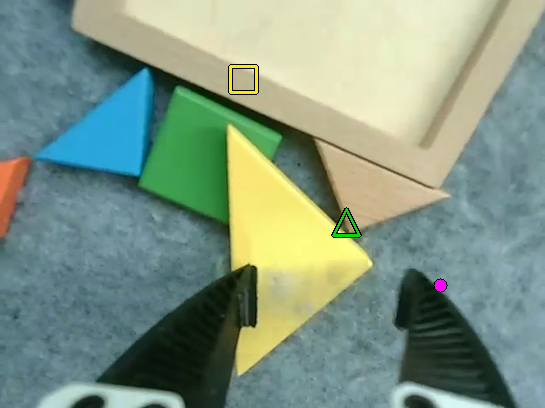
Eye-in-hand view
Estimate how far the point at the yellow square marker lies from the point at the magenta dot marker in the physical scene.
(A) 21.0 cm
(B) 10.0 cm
B

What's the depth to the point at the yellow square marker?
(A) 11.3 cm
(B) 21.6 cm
A

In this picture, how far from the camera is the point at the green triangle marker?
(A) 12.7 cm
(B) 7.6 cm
A

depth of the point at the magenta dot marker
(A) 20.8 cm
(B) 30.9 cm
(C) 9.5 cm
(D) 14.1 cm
D

